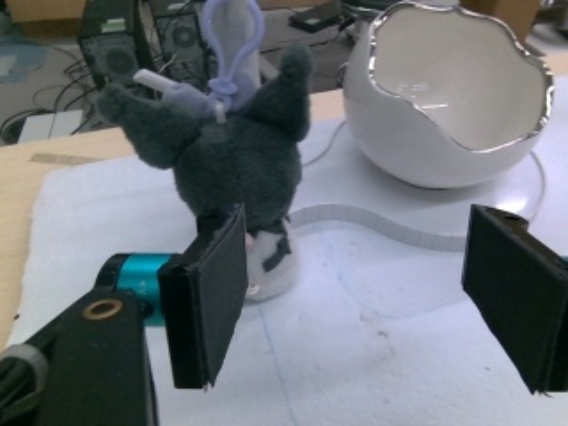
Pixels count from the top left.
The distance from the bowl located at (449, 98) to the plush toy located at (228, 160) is 8.1 inches.
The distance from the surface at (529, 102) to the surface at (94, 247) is 12.0 inches.
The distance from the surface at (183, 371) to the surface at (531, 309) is 2.7 inches.
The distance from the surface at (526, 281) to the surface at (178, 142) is 5.8 inches.
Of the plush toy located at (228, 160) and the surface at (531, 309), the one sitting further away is the plush toy located at (228, 160).
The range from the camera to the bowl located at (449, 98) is 11.4 inches.
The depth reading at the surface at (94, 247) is 10.2 inches.
